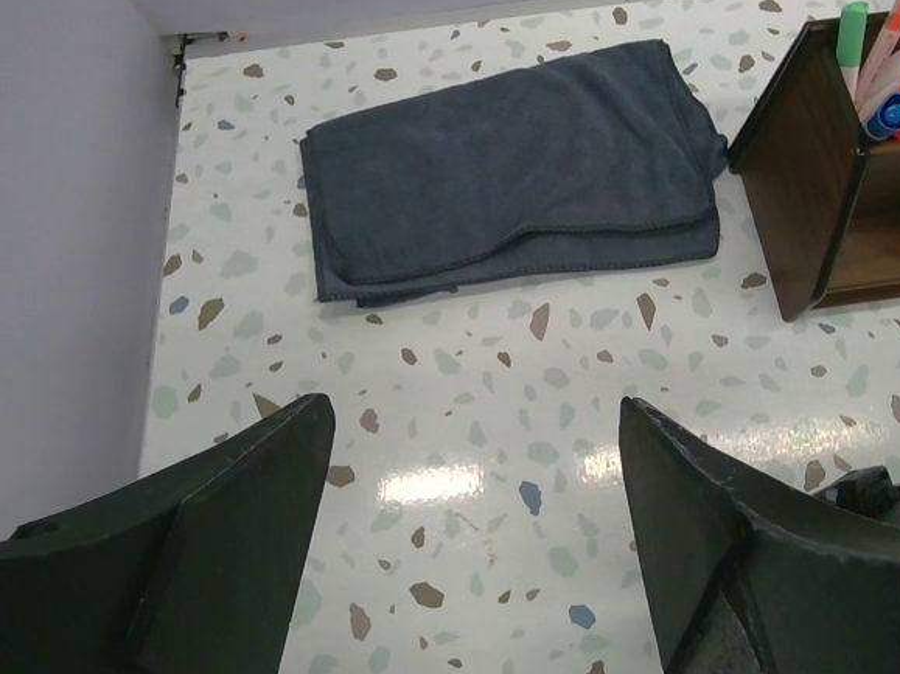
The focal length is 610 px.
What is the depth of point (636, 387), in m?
0.401
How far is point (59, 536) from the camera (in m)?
0.067
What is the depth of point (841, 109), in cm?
31.2
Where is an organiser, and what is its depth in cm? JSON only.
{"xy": [865, 219], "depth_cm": 38.4}
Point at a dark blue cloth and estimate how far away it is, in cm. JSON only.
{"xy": [579, 163], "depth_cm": 44.9}
